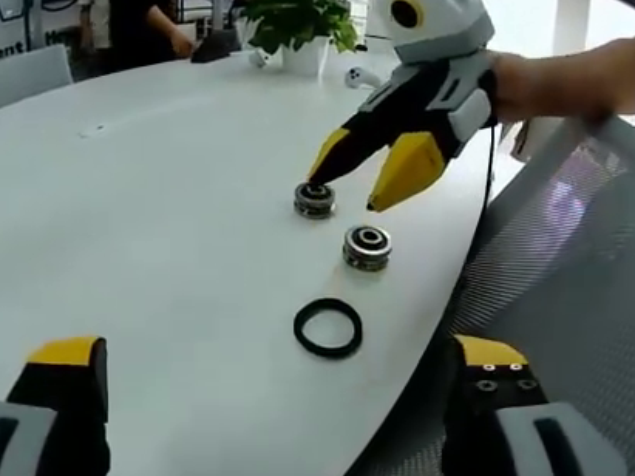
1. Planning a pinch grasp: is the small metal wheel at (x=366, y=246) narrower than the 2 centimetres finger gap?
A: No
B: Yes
A
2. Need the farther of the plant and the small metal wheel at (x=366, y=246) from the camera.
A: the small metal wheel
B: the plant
B
